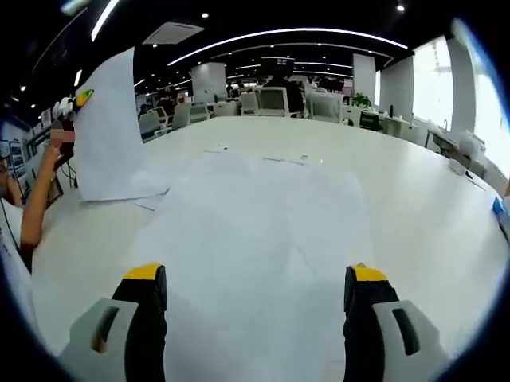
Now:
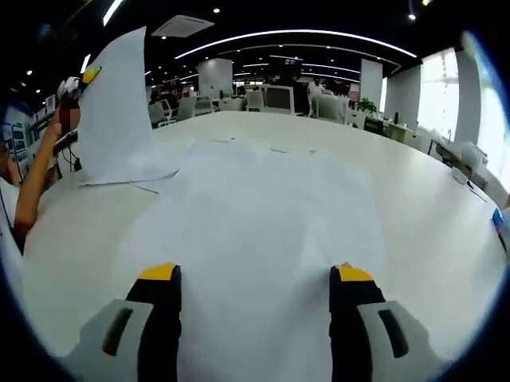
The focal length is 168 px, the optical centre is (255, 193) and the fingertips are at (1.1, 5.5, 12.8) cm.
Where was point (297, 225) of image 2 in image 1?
[286, 235]
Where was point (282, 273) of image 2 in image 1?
[273, 278]
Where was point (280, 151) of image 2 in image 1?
[272, 159]
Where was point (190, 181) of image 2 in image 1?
[184, 196]
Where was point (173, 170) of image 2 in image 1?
[167, 186]
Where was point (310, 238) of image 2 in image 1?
[299, 246]
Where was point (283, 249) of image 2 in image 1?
[273, 257]
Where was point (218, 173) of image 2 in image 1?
[211, 188]
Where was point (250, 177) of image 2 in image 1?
[242, 190]
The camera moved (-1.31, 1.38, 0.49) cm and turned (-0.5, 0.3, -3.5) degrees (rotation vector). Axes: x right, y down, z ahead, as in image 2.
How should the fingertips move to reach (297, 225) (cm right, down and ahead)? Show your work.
Same point in image 1: (286, 235)
Lens distortion: small
Without the rotation = (286, 235) rotated by (0.5, -0.3, 3.5) degrees = (282, 235)
Disparity in x = 282 - 297 = -15 px
Pixels from centre = 282 - 255 = 27 px
Depth = (focal length * move right - pixels from centre * move ahead) / disparity = (168 * (-1.31) - 27 * 0.49) / (-15) = (-220.08 - 13.23) / (-15) = -233.31 / (-15) = 15.6 cm
Right of the camera ≈ 4.0 cm
Down from the camera ≈ 3.1 cm
From the fingertips = (right, down, depth) - fingertips = (4.0, 3.1, 15.6) - (1.1, 5.5, 12.8) = (2.9, -2.4, 2.8) cm
Between the fingers? no
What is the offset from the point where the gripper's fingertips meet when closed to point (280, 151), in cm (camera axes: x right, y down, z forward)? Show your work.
Same point in image 1: (272, 159)
Lens distortion: small
Without the rotation = (272, 159) rotated by (0.5, -0.3, 3.5) degrees = (273, 159)
Disparity in y = 159 - 151 = 8 px, too small to triangulate
Depth by eye ≈ 32.8 cm
Right of the camera ≈ 4.9 cm
Down from the camera ≈ -8.4 cm
From the fingertips = (right, down, depth) - fingertips = (4.9, -8.4, 32.8) - (1.1, 5.5, 12.8) = (3.8, -13.9, 20.0) cm
Between the fingers? no
